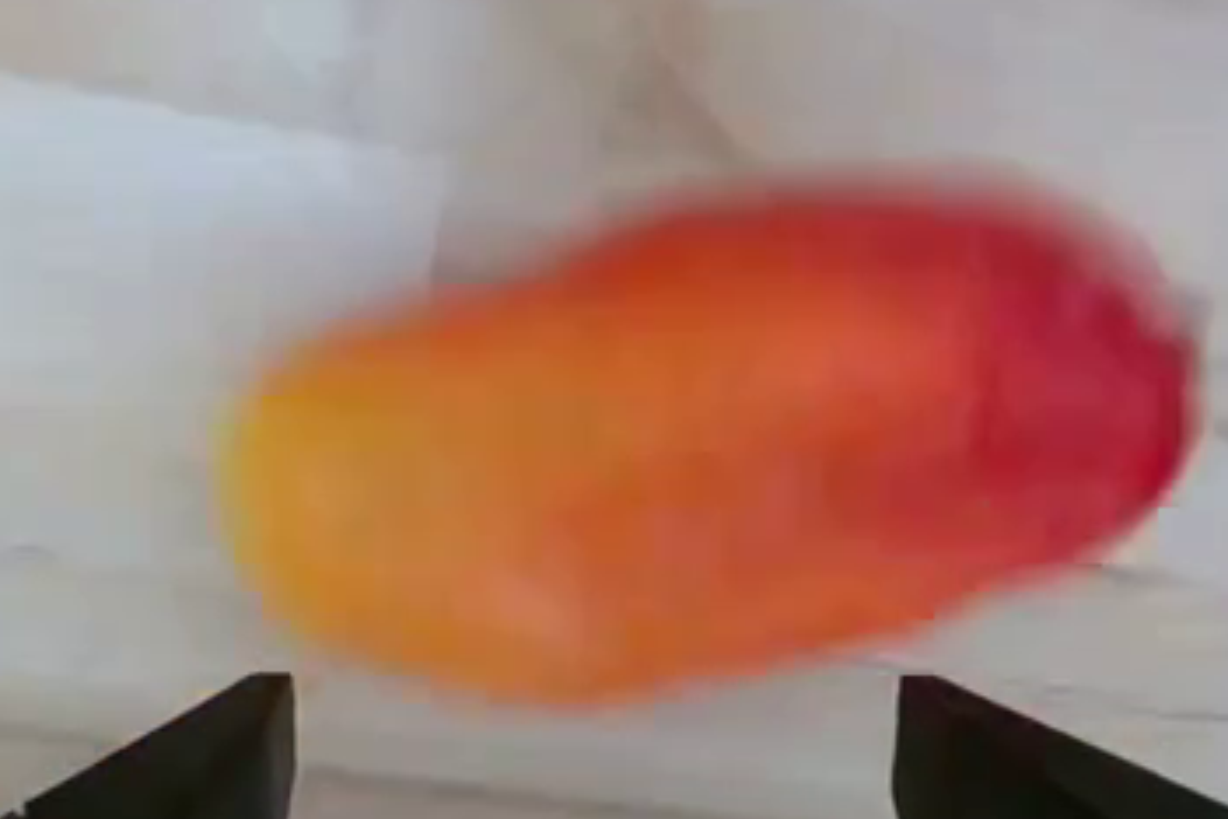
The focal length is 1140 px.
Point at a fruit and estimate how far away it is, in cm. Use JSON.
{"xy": [662, 467], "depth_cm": 15.8}
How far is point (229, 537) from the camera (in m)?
0.175
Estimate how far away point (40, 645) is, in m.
0.176
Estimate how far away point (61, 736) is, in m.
0.179
